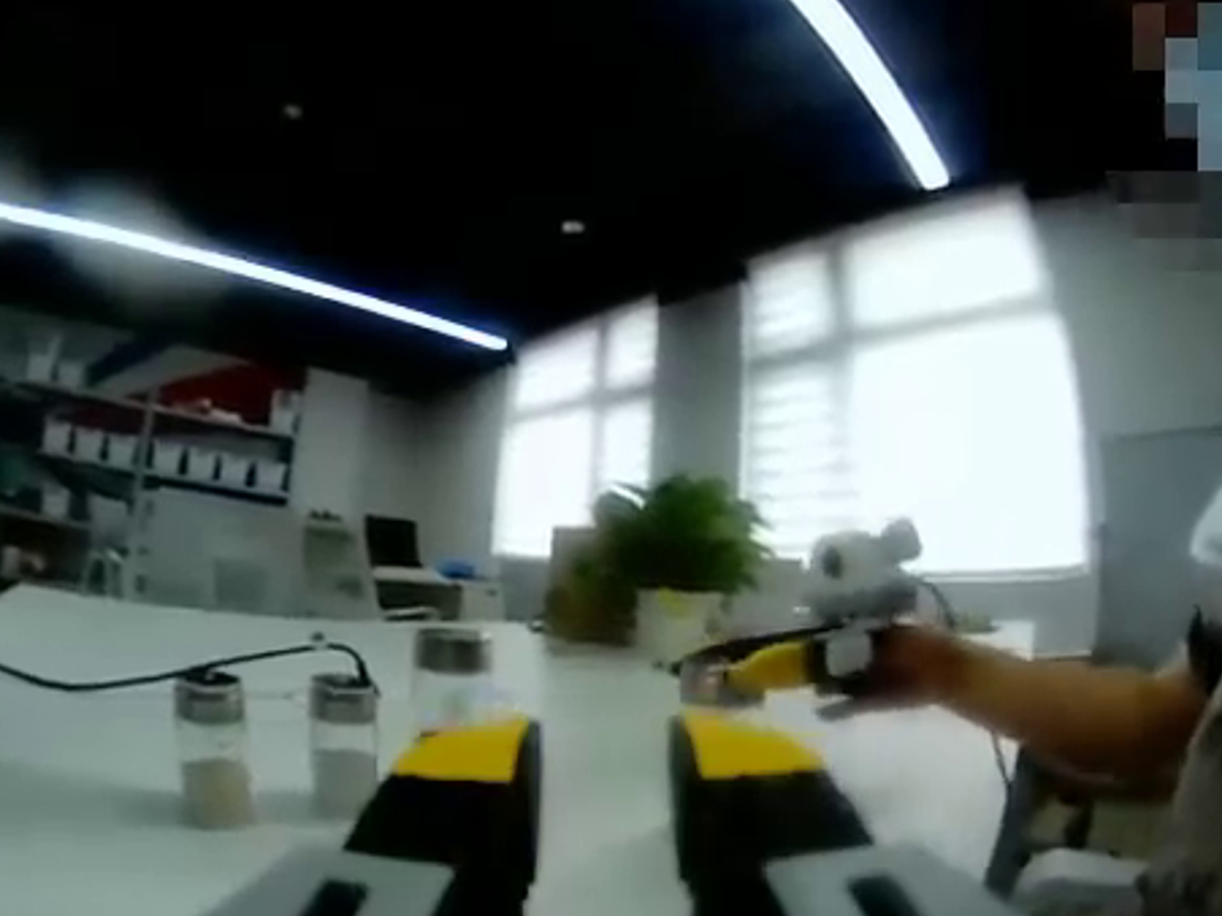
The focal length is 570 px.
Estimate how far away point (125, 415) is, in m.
3.55
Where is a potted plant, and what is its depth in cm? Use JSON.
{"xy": [676, 546], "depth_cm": 109.6}
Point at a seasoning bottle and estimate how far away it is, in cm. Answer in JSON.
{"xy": [204, 695], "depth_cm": 23.6}
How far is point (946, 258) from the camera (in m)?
2.22
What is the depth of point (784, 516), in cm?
272.5
